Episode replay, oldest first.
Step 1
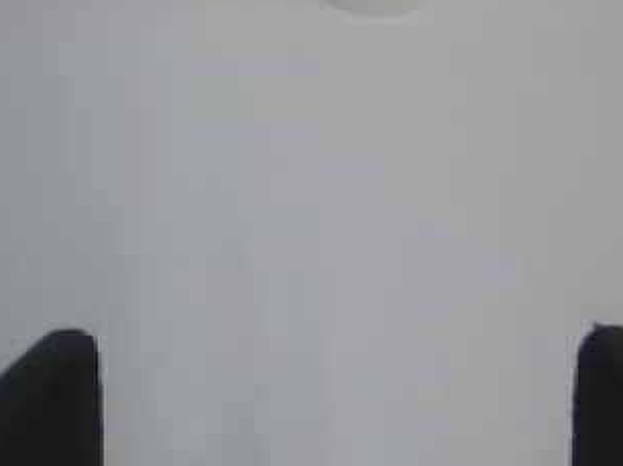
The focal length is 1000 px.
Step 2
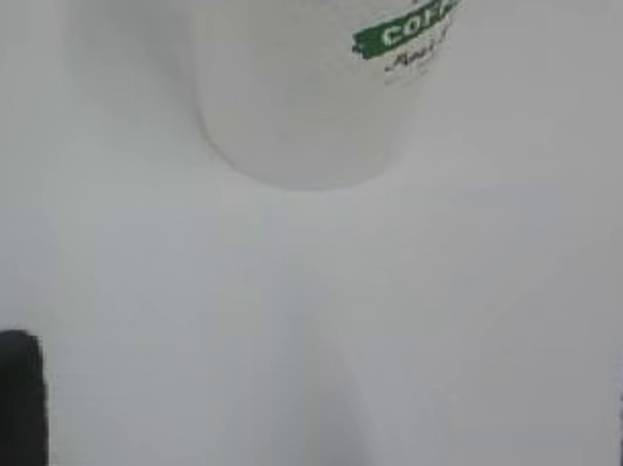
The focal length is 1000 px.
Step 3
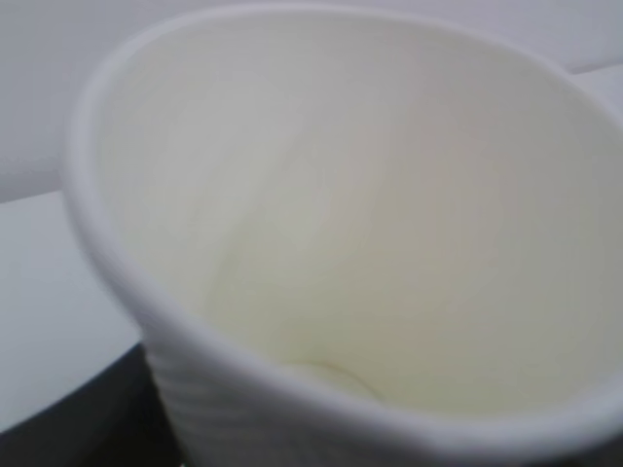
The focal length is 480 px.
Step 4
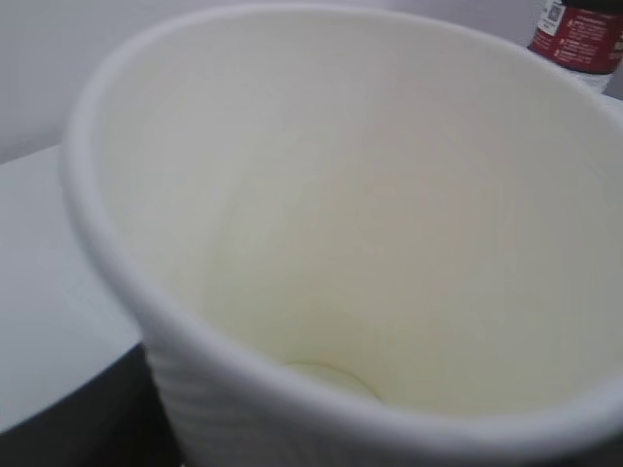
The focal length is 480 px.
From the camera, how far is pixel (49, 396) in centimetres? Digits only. 21.6
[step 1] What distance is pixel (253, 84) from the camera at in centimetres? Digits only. 45.6
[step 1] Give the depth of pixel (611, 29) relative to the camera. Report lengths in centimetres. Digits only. 47.5
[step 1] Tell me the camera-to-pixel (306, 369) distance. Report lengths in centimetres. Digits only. 37.8
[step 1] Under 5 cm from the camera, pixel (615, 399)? No.
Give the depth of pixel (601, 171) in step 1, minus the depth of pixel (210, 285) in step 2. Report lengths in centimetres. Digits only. 19.5
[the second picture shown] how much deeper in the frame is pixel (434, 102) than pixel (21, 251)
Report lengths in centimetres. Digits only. 4.7
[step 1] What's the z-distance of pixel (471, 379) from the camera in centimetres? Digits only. 37.6
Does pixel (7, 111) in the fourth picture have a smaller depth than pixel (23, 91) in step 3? No.
